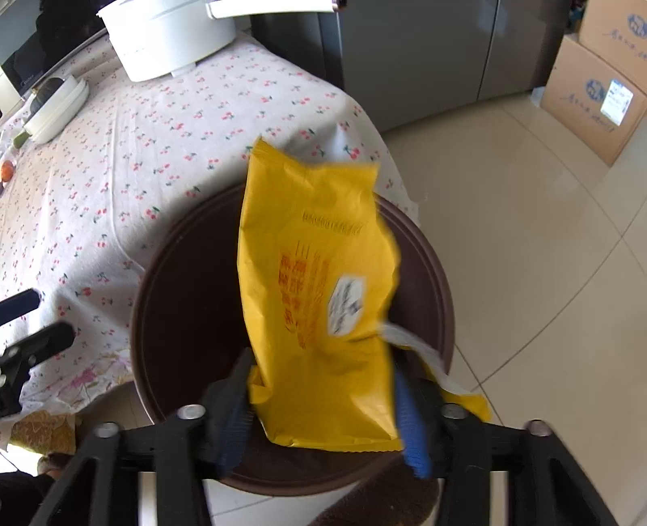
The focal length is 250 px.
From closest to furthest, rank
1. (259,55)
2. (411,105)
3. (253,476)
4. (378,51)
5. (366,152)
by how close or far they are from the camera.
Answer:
1. (253,476)
2. (366,152)
3. (259,55)
4. (378,51)
5. (411,105)

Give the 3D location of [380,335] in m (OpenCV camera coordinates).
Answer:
(0.023, 0.024, 0.098)

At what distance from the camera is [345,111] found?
0.778 feet

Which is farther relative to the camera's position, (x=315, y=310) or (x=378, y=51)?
(x=378, y=51)

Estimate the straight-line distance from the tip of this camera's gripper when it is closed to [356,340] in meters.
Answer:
0.04

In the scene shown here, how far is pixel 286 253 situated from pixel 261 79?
31.4 cm

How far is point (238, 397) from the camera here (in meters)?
0.08

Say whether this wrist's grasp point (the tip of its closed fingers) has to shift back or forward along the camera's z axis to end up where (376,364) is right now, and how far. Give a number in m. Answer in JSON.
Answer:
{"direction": "back", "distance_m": 0.036}

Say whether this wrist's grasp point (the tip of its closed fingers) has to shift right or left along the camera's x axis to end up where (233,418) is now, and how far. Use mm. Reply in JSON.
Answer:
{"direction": "left", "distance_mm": 26}

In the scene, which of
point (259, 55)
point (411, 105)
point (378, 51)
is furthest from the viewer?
point (411, 105)

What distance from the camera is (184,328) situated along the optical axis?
0.25 m

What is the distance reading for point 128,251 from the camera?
0.20 meters

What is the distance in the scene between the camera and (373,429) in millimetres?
86

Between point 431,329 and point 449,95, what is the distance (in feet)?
2.04

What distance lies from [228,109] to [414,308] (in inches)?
11.33

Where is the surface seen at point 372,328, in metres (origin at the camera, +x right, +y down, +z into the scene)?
(0.020, 0.021, 0.097)

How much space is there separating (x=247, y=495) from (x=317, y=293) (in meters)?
0.49

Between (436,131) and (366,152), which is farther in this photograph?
(436,131)

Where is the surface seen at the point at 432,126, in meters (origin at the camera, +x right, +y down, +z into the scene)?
(0.289, -0.363, 0.591)

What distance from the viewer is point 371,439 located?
8.5 centimetres

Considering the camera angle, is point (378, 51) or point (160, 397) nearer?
point (160, 397)

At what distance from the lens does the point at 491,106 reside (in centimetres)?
64.6

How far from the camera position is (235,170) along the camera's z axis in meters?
0.22

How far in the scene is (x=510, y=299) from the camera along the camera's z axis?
1.354 feet

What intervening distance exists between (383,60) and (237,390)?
0.54 meters

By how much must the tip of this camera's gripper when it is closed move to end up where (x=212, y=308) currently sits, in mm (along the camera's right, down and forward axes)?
(-122, 7, 166)

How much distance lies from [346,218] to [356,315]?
35 millimetres
